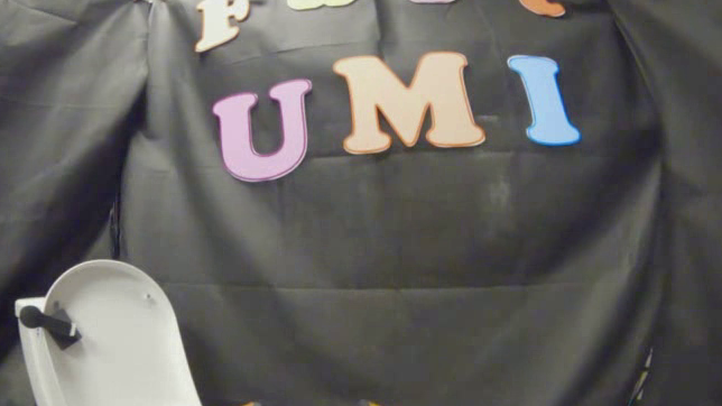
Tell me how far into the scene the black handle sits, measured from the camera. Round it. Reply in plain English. The black handle lies at roughly 43 centimeters from the camera.
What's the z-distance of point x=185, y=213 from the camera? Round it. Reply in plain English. Point x=185, y=213 appears at a camera distance of 93 centimeters.
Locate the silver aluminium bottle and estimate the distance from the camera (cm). There isn't a silver aluminium bottle in this view.
